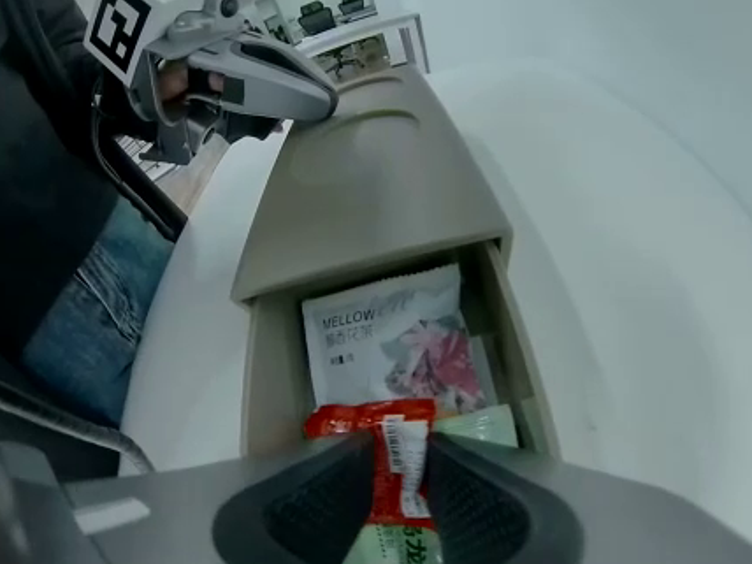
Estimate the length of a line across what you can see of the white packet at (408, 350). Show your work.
Real size ≈ 7.3 cm
Edge pixels: (311, 373), (469, 336)
Apparent size = sqrt((469 - 311)^2 + (373 - 336)^2) = 162 px
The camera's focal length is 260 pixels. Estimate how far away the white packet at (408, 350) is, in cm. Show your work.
Depth = focal length * real size / apparent size = 260 * 7.3 / 162 = 11.7 cm
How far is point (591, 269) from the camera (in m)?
0.14
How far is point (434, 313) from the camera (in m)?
0.11
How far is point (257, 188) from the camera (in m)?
0.29
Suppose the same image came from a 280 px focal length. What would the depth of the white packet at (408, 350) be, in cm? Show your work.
Depth = focal length * real size / apparent size = 280 * 7.3 / 162 = 12.6 cm
